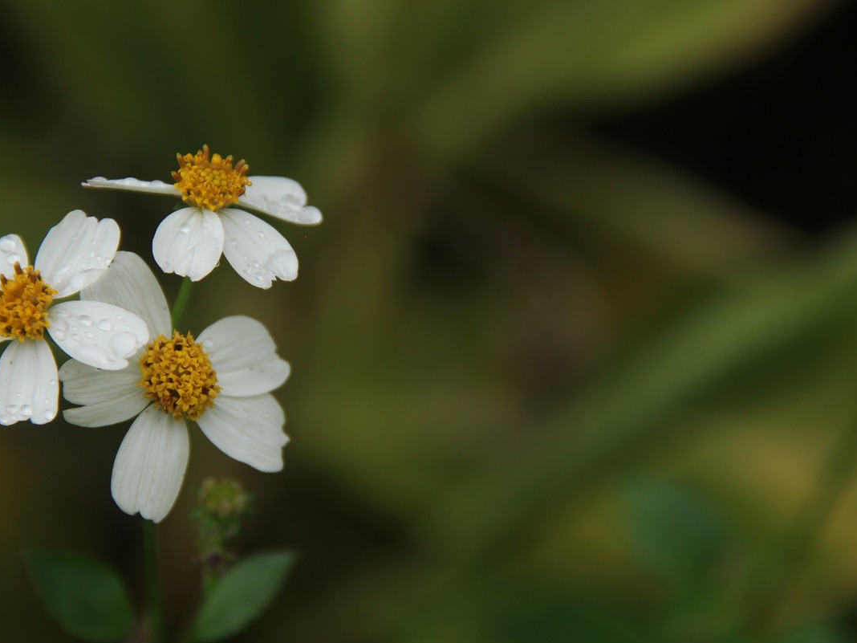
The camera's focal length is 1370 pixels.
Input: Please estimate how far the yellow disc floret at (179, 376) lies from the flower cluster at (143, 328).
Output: About 0.9 centimetres
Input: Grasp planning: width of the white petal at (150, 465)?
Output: About 0.8 centimetres
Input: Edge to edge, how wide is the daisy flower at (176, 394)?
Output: About 3.1 centimetres
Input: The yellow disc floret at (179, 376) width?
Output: About 0.9 centimetres
